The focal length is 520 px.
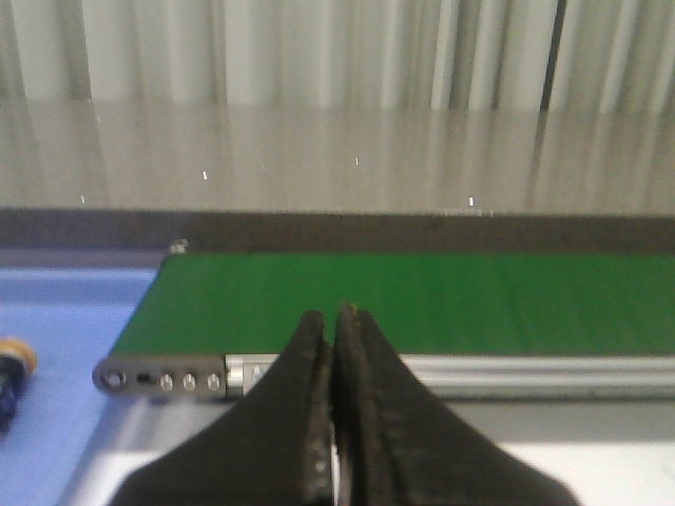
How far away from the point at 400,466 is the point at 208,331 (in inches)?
12.24

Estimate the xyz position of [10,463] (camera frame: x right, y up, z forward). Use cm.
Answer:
(-20.8, -14.8, 32.9)

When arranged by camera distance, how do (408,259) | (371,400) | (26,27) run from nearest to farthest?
(371,400), (408,259), (26,27)

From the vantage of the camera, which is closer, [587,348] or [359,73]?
[587,348]

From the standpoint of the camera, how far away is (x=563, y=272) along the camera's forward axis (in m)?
0.45

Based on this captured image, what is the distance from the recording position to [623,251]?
529mm

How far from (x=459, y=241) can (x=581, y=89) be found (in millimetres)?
799

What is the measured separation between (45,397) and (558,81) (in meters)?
1.10

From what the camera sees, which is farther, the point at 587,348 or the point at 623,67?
the point at 623,67

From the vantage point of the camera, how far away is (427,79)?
112.0 cm

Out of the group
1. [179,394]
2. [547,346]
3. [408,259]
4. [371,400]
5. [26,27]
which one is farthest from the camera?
[26,27]

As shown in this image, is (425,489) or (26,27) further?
(26,27)

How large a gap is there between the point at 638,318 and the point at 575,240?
15.1 centimetres

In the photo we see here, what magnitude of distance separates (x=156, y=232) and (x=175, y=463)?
473 mm

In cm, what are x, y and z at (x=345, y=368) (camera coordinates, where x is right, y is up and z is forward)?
(0.1, -2.8, 10.5)

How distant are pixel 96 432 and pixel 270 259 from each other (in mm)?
189

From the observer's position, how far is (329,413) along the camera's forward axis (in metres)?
0.09

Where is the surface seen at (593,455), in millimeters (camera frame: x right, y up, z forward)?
(172, -153, 353)

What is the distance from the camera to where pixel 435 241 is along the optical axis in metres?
0.52

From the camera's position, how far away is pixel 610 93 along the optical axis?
3.686 ft

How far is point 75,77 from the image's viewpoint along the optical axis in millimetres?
1098

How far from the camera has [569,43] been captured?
1096 millimetres

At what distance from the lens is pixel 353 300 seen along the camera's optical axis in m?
0.40
